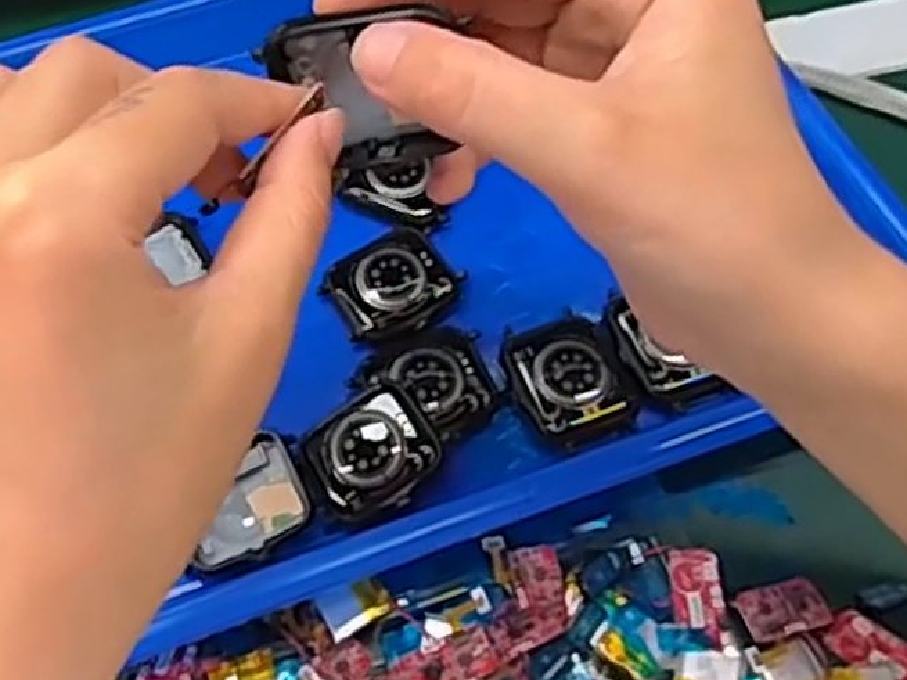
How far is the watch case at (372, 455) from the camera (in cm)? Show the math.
Opposite edges: (322, 497), (425, 421)
Physical size ≈ 4.1 cm
Size in the image = √((425 − 322)² + (497 − 421)²) = 128 px
Focal length ≈ 1070 px
Distance from the camera = focal length × physical size ÷ size in the image = 1070 × 4.1 ÷ 128 = 34.3 cm
